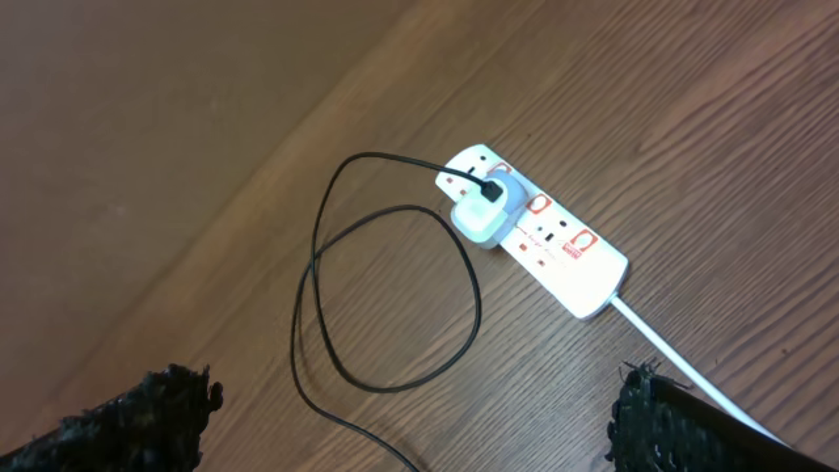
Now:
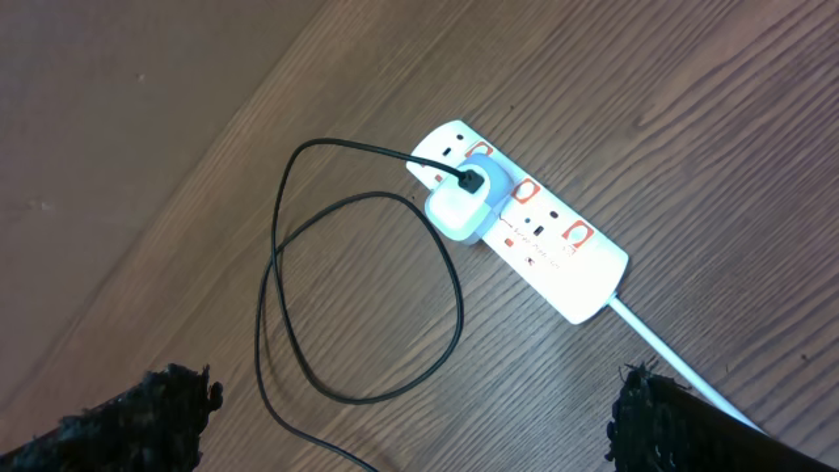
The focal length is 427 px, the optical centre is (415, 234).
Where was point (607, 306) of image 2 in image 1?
[610, 304]
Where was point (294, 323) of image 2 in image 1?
[327, 320]
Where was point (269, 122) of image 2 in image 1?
[315, 145]
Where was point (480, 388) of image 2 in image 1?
[494, 379]
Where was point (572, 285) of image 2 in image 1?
[578, 284]
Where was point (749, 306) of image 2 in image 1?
[735, 306]
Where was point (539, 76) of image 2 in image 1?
[553, 110]
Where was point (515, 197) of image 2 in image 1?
[530, 208]
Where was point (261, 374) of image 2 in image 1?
[295, 365]
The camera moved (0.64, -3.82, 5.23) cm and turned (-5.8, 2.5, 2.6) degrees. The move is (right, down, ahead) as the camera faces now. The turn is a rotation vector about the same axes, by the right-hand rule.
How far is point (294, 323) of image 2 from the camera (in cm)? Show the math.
In image 1: (327, 320)
Lens distortion: small
Corrected for the turn = (327, 320) rotated by (5.8, -2.5, -2.6) degrees = (312, 281)
Shift in y = 281 - 323 = -42 px
Pixels from centre = 281 - 234 = 47 px
Depth = (focal length * move down - pixels from centre * move ahead) / shift = (427 * (-3.82) - 47 * 5.23) / (-42) = (-1631.14 - 245.81) / (-42) = -1876.95 / (-42) = 44.7 cm
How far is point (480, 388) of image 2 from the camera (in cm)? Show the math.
In image 1: (494, 379)
Lens distortion: small
Corrected for the turn = (494, 379) rotated by (5.8, -2.5, -2.6) degrees = (478, 328)
Shift in y = 328 - 388 = -60 px
Pixels from centre = 328 - 234 = 94 px
Depth = (focal length * move down - pixels from centre * move ahead) / shift = (427 * (-3.82) - 94 * 5.23) / (-60) = (-1631.14 - 491.62) / (-60) = -2122.76 / (-60) = 35.4 cm
